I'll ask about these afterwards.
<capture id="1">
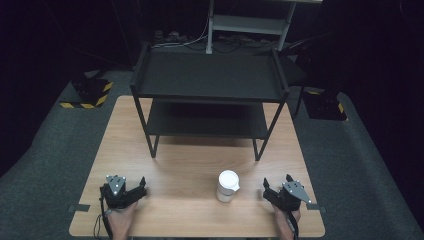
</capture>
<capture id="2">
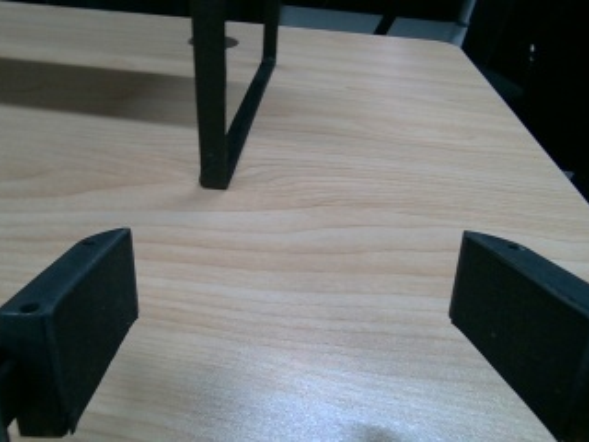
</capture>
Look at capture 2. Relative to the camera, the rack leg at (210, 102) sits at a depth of 26 centimeters.
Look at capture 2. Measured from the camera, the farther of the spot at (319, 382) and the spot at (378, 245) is the spot at (378, 245).
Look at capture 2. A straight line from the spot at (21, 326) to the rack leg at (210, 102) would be 22 centimeters long.
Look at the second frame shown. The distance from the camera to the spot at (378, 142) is 37 centimeters.
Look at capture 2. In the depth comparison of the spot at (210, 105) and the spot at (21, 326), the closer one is the spot at (21, 326).
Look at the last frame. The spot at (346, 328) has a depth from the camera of 21 centimeters.
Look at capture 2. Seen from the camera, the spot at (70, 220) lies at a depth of 25 centimeters.
